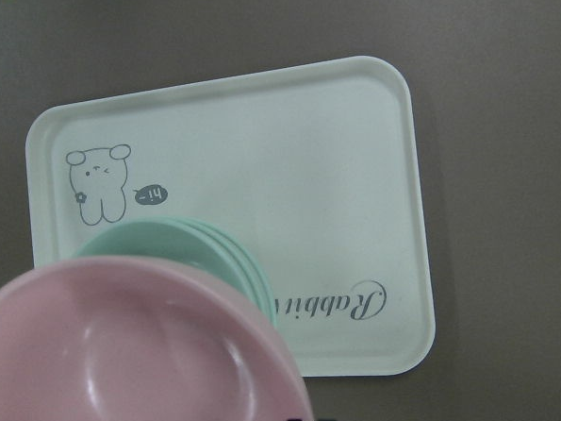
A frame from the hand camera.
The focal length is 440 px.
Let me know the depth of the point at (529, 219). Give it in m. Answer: Depth: 0.293 m.
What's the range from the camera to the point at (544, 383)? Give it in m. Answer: The point at (544, 383) sits about 0.290 m away.
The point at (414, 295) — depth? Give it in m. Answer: About 0.306 m.
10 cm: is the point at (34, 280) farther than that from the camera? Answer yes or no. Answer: Yes
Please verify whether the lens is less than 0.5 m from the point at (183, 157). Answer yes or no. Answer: Yes
